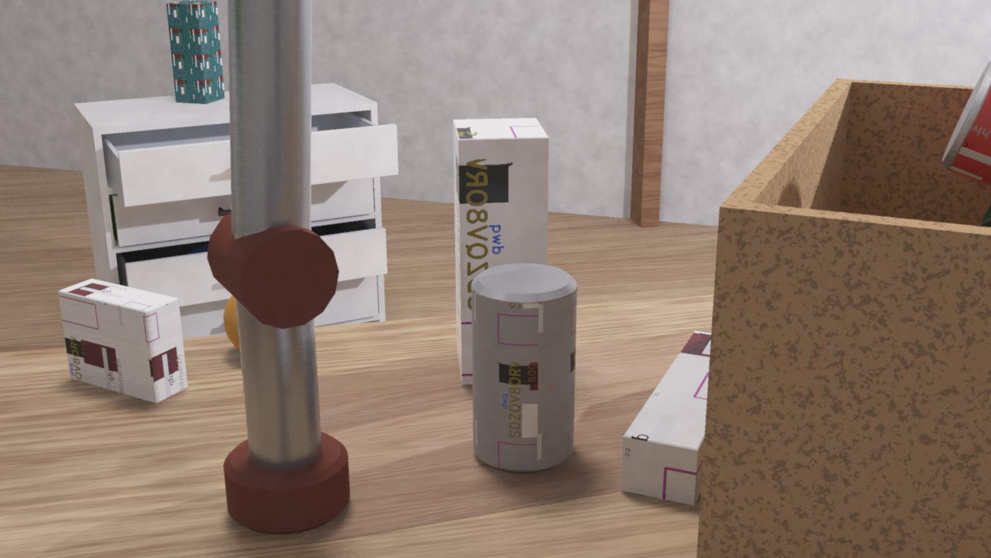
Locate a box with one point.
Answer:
(124, 339)

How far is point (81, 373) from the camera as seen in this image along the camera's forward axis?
836 mm

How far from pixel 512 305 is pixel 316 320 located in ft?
5.54

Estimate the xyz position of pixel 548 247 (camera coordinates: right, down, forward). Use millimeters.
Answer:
(156, -92, 3238)

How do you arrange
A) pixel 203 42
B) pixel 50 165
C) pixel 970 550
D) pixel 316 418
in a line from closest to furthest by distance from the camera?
pixel 970 550, pixel 316 418, pixel 203 42, pixel 50 165

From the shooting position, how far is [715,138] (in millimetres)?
3354

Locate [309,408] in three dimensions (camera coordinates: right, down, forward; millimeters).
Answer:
(-107, 74, 636)

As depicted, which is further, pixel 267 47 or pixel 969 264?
pixel 267 47

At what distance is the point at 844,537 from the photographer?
505 mm

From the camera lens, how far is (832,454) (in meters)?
0.49

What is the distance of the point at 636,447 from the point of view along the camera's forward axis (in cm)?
66.9

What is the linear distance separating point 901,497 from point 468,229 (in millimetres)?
385

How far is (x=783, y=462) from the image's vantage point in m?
0.51

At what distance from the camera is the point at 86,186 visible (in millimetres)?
2254

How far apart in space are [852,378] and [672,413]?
0.23 meters

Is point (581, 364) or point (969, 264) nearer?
point (969, 264)

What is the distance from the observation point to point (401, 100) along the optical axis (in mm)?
3645

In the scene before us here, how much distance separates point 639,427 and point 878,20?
2.74 meters
